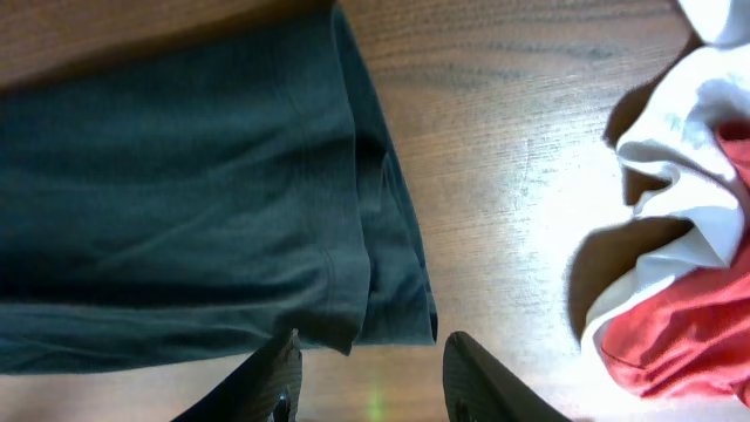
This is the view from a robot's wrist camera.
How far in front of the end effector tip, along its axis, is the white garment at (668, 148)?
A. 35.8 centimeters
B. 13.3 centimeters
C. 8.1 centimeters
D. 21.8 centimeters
C

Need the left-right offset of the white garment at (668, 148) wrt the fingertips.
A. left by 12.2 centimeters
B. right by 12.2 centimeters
B

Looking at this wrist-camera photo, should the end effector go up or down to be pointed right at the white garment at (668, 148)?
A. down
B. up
B

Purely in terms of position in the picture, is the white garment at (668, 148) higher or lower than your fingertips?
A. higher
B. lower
A

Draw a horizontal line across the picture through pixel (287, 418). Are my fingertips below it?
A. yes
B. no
B

